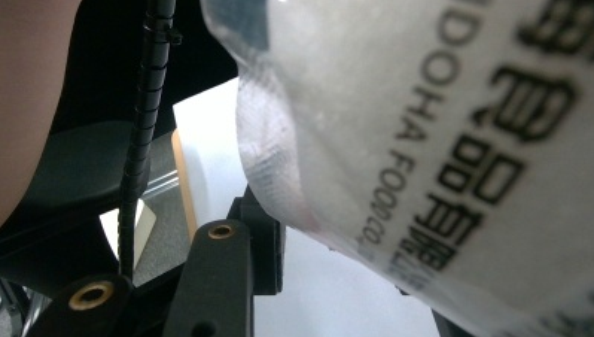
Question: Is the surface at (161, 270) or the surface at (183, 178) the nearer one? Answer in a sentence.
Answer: That would be the surface at (183, 178).

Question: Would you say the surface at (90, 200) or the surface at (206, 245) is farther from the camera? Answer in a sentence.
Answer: The more distant is the surface at (90, 200).

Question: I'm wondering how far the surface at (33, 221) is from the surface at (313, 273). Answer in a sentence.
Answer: My estimate is 18.2 centimetres.

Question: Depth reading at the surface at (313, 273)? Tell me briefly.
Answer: Estimated at 21.1 centimetres.

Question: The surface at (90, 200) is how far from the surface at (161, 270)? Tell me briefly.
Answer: Around 94.0 centimetres.

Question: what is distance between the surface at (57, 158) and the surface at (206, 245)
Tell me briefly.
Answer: 22.2 centimetres or so.

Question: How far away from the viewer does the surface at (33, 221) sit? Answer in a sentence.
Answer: The depth is 20.8 centimetres.

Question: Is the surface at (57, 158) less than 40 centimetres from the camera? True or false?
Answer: True.

